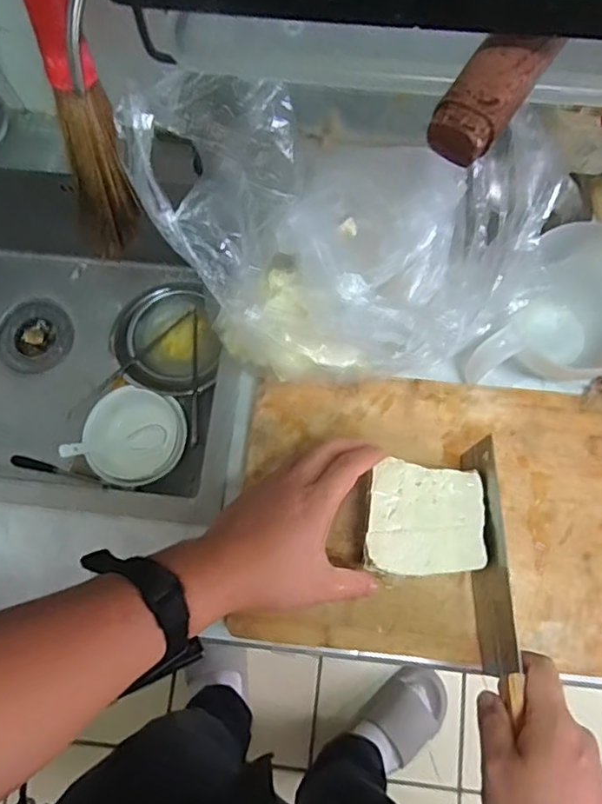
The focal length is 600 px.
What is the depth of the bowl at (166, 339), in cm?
81.9
